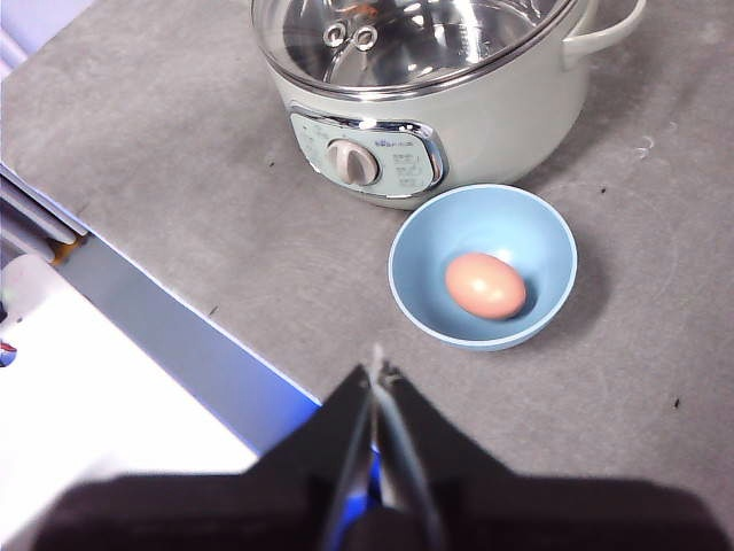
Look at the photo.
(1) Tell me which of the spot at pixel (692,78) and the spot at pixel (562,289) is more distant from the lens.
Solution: spot at pixel (692,78)
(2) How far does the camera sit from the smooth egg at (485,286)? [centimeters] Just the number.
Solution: 34.6
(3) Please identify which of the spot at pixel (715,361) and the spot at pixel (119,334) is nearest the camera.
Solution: spot at pixel (715,361)
